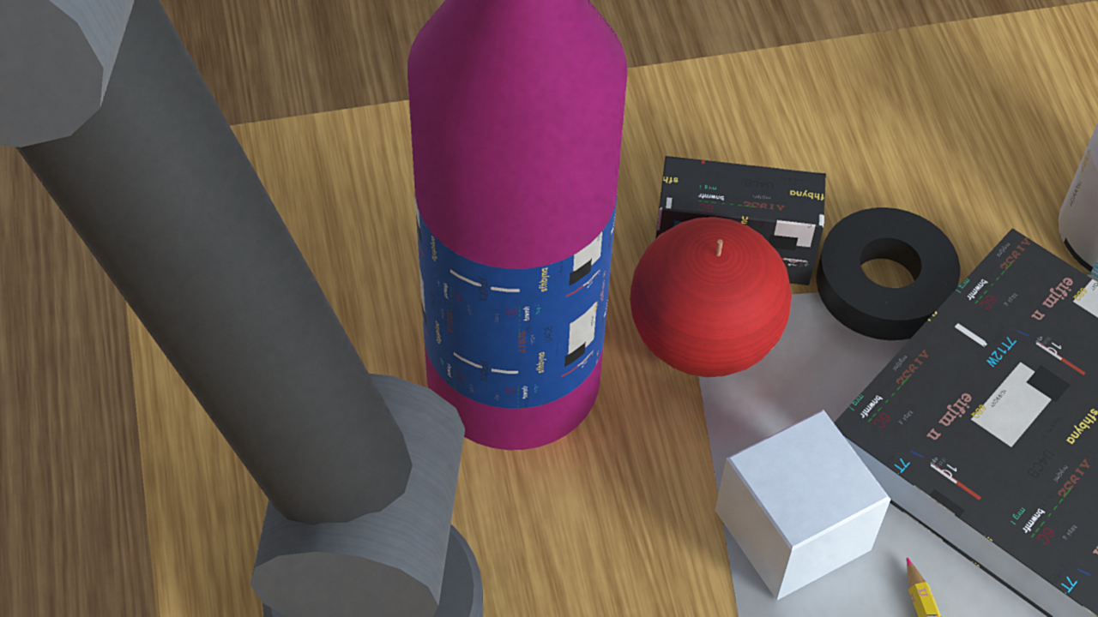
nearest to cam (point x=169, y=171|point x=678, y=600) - Point x=169, y=171
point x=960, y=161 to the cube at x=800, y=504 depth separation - 184mm
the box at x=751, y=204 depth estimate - 909mm
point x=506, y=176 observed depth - 706mm
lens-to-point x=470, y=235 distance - 745mm
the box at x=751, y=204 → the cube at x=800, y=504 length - 172mm
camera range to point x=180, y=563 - 848mm
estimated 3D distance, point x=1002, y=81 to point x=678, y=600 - 381mm
